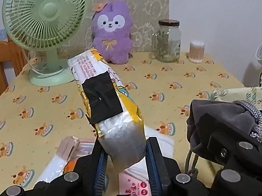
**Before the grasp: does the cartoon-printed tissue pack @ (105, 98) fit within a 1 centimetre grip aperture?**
no

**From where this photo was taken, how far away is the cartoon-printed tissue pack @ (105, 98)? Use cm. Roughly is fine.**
about 10 centimetres

